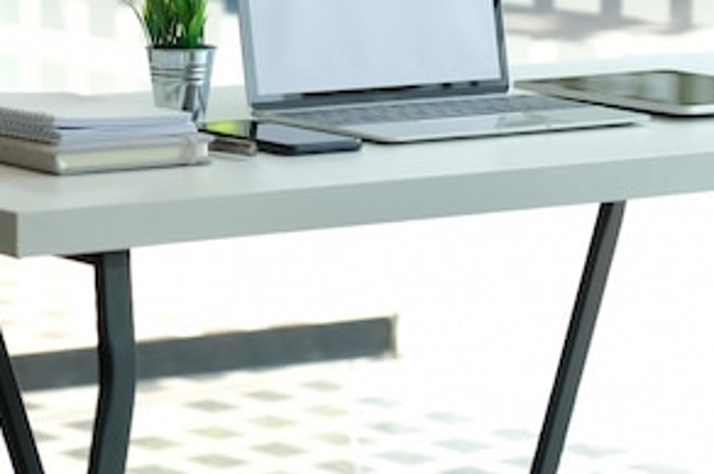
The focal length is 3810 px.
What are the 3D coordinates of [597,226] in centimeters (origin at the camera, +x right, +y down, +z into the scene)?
(29, -1, 452)

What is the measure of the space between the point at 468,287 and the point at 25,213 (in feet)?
17.7

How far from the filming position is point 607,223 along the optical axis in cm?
446

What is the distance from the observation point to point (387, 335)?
301 inches

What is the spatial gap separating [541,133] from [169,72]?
0.37 metres

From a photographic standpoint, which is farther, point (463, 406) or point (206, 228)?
point (463, 406)

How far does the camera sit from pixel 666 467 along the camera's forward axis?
20.6ft

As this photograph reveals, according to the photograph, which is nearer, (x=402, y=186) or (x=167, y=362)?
(x=402, y=186)

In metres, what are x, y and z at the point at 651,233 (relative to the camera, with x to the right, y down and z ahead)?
(0.66, -0.01, 8.54)

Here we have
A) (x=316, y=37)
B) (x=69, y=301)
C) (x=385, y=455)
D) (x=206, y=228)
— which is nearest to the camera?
(x=206, y=228)

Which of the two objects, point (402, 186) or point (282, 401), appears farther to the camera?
point (282, 401)

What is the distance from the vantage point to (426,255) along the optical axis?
836cm

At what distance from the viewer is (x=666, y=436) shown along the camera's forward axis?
6.60 meters

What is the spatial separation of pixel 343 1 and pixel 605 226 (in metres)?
0.72

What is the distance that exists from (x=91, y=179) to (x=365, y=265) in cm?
498

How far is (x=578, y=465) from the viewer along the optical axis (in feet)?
20.7

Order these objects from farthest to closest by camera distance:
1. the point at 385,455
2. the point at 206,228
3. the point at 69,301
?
the point at 69,301 → the point at 385,455 → the point at 206,228

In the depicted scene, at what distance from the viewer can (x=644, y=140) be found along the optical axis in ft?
11.8

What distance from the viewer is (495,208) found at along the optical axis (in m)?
3.31

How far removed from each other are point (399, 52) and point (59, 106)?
0.66 m

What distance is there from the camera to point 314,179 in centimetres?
320

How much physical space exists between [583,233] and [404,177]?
541 cm

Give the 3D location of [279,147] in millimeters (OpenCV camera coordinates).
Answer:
(-69, -80, 3432)
